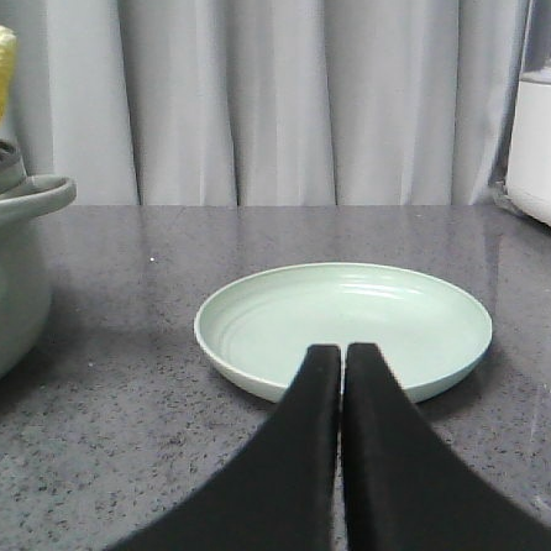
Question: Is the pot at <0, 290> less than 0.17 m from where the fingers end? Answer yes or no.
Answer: No.

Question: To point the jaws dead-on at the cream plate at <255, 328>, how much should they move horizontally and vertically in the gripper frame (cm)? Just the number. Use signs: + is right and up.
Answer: [-5.9, -14.1]

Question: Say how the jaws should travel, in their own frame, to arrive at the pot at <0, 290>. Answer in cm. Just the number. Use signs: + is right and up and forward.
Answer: [-18.5, -7.8, 20.5]

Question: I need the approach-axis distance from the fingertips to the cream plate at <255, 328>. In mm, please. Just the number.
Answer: 273

